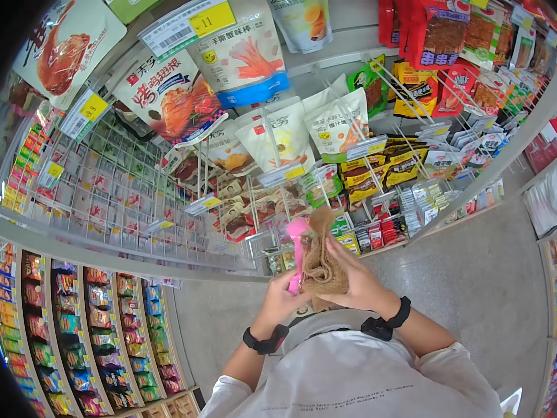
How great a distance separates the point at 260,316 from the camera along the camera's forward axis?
0.38 metres

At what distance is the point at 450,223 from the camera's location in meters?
1.15

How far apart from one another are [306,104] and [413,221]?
1.03 m

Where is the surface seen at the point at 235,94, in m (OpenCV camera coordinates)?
(-0.098, -0.251, 0.417)

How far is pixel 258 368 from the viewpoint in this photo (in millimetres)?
352

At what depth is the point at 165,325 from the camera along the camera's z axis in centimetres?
146.6

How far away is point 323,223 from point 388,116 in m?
0.65

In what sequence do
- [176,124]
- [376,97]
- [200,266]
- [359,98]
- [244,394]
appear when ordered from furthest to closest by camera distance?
1. [200,266]
2. [376,97]
3. [359,98]
4. [176,124]
5. [244,394]

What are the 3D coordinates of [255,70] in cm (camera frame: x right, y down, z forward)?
(-5.3, -27.6, 36.6)

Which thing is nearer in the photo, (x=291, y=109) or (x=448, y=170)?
(x=291, y=109)

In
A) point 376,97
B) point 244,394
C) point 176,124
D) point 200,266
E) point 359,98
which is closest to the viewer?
point 244,394

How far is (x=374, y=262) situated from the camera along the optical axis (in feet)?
4.48

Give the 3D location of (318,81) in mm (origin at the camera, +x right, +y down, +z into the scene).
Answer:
(106, -371, 538)

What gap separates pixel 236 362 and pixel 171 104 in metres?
0.53

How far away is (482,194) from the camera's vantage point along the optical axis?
1022 millimetres

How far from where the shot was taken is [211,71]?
1.216 feet

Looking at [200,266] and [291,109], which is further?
[200,266]

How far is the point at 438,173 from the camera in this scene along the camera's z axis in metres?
0.74

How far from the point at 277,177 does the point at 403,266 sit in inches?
53.31

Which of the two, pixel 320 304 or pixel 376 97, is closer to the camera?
pixel 320 304

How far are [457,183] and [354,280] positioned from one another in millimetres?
1406

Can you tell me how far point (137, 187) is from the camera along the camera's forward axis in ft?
1.74

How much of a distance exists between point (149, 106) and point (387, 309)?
60.3 centimetres
